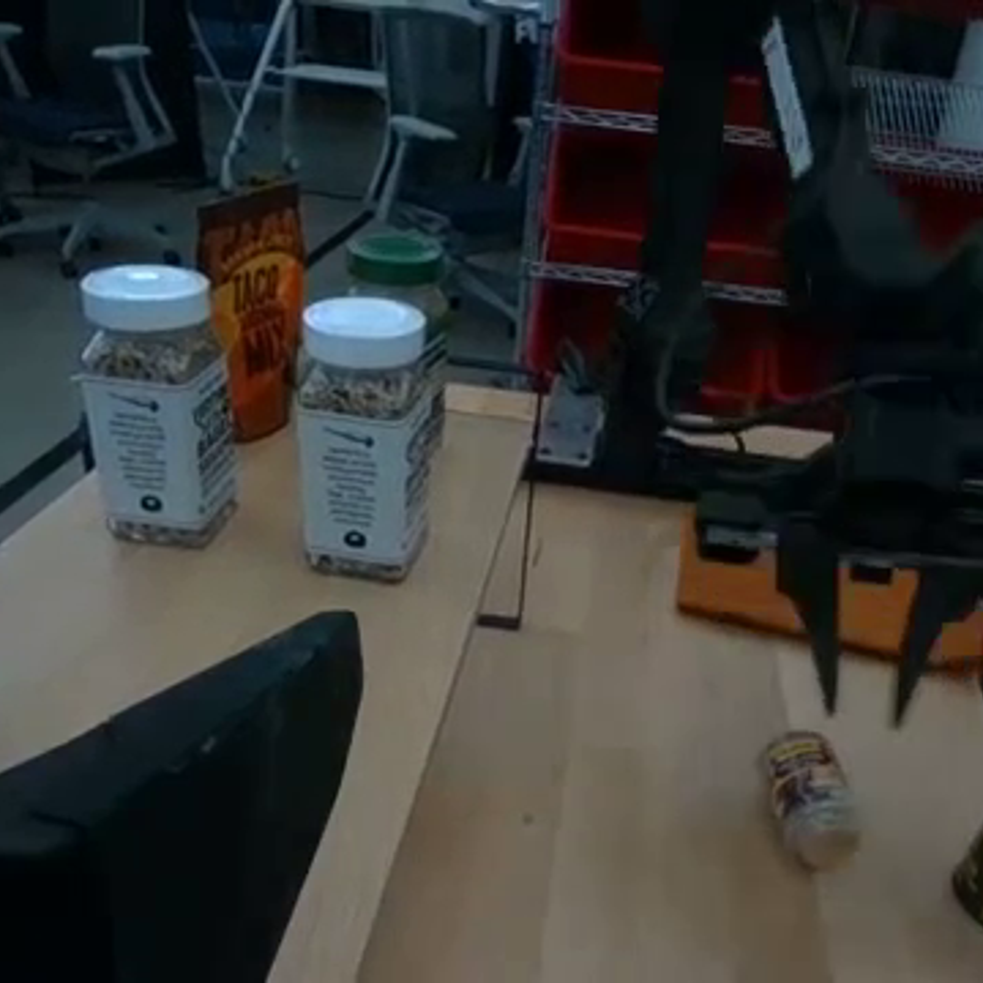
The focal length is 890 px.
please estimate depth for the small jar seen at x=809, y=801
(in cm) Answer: 43.8 cm.
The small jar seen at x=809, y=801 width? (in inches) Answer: 1.7 in.
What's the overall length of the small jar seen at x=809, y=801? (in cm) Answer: 6.8 cm.
